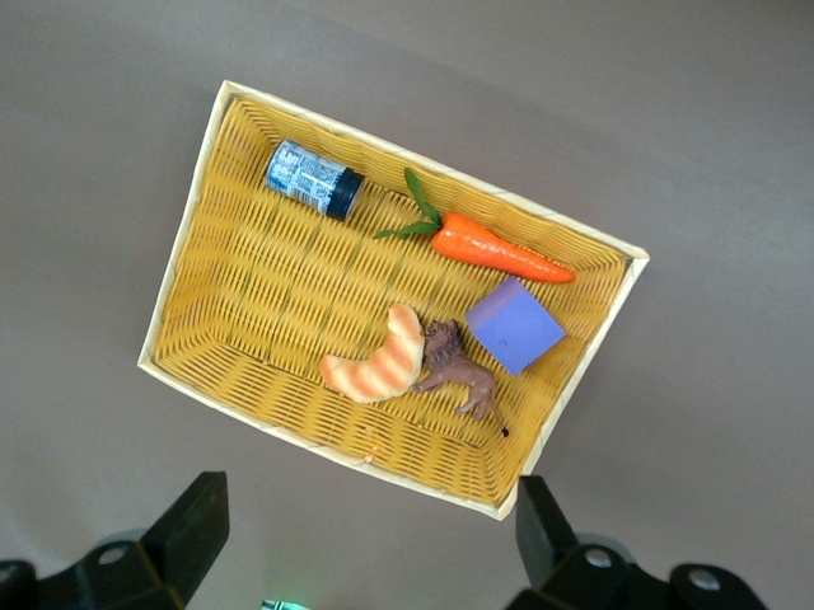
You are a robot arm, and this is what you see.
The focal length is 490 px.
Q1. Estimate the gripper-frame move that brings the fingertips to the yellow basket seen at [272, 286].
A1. left: 126 mm, up: 41 mm and forward: 347 mm

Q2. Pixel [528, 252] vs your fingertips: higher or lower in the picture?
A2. higher

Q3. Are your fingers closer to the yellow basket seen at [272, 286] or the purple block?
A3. the purple block

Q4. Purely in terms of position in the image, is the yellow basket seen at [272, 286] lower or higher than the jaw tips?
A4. higher

